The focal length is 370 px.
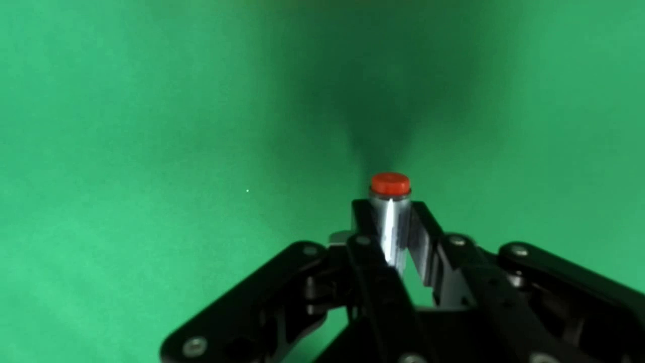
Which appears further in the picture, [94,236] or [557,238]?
[557,238]

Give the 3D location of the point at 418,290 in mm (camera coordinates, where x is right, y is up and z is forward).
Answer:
(64, -73, 250)

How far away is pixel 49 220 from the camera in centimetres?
21.0

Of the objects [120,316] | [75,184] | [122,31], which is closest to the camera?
[122,31]

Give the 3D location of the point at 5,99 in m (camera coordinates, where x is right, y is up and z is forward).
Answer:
(-0.161, 0.042, 0.187)

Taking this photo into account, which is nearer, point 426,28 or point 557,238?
point 426,28

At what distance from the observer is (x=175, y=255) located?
0.737 feet

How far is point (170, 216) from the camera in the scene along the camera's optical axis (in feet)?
0.709

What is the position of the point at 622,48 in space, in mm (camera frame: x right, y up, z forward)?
(170, 77, 212)

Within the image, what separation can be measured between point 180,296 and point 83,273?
2.26 inches

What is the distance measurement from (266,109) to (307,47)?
0.129 ft

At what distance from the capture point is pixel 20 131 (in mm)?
193

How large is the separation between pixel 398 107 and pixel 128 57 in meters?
0.144

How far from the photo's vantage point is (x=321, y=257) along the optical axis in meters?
0.117

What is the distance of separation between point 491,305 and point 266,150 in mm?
148

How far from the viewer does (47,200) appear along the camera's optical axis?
20.6cm

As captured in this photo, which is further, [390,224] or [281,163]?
[281,163]

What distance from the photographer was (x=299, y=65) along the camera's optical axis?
0.642 feet

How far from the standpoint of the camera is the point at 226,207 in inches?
8.57

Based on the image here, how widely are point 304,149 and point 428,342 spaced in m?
0.149

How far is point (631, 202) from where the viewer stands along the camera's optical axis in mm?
247

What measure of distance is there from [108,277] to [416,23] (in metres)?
0.231

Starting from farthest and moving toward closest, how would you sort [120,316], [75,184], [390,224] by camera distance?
[120,316]
[75,184]
[390,224]
